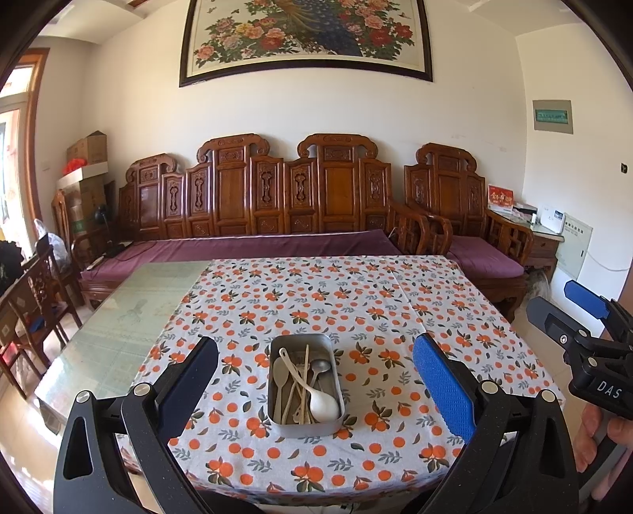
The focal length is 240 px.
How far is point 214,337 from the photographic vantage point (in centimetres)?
54.5

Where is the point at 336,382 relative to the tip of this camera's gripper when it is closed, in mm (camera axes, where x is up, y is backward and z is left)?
(-171, -275, -36)

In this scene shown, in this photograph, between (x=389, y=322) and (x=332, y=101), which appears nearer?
(x=389, y=322)

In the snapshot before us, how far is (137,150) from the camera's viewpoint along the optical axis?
4.489 feet

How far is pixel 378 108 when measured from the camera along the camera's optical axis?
1333 millimetres

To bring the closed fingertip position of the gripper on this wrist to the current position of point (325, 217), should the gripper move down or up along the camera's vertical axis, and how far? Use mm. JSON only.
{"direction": "up", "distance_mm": 364}

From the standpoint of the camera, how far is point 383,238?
1.426m

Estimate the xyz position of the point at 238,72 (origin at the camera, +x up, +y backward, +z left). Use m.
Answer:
(1.325, -1.182, 0.526)

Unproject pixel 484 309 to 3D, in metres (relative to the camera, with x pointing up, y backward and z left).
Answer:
(-0.127, -0.618, -0.521)

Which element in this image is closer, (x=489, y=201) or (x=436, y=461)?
(x=436, y=461)

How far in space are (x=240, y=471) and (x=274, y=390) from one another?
177mm

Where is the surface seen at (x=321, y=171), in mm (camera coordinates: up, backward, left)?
(621, -1469, -33)

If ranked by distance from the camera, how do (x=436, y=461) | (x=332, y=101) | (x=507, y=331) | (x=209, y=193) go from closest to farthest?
(x=436, y=461)
(x=507, y=331)
(x=332, y=101)
(x=209, y=193)

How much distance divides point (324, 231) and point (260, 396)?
126.0 cm

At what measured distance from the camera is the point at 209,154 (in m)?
1.414

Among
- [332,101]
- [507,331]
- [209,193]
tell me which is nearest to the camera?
[507,331]

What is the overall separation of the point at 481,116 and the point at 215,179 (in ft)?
6.765

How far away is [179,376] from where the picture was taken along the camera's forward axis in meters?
0.076

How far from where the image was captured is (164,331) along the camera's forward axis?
54.9cm

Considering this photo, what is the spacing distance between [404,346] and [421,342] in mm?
464

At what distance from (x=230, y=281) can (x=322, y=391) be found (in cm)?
51.6

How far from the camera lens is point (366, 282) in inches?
30.71

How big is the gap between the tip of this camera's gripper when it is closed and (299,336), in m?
0.379

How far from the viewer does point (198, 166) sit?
1439 millimetres

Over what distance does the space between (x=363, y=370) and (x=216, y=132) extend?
166.8 cm

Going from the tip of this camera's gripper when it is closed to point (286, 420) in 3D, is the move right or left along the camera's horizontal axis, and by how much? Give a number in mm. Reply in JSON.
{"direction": "left", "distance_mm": 52}
